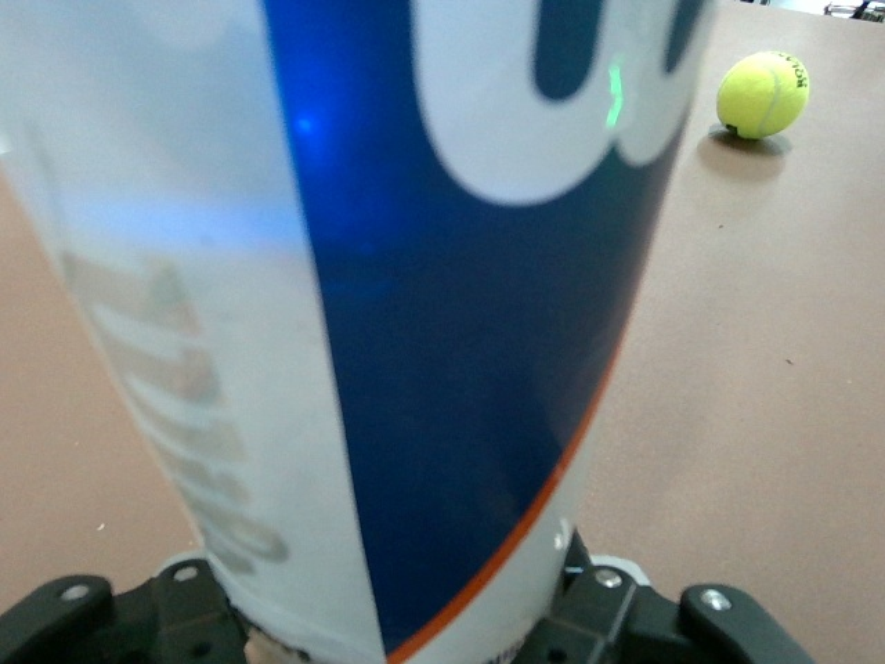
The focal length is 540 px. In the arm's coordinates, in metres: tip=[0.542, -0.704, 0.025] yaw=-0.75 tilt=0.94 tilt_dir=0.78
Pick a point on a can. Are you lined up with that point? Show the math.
Can: at (415, 278)
Where the gripper would land if it went straight down: (413, 579)
Gap right in the image ≈ 0.002 m
Gap up in the image ≈ -0.042 m (measured parallel to the ground, though from here the point appears above the landing spot)
Image right, in the arm's axes = (cos(yaw), sin(yaw)) = (cos(-0.75), sin(-0.75)) = (0.732, -0.682)
Image up, in the arm's axes = (-sin(yaw), cos(yaw)) = (0.682, 0.732)
Move = gap right × image right + gap up × image up = 0.002 × (0.732, -0.682) + (-0.042) × (0.682, 0.732) = (-0.027, -0.032) m
Target = tip + move = (0.542, -0.704) + (-0.027, -0.032) = (0.515, -0.736) m
Length of the move = √((-0.027)² + (-0.032)²) = 0.042 m
Lined up (within 0.02 m)? 0.042 ≥ 0.02, so no
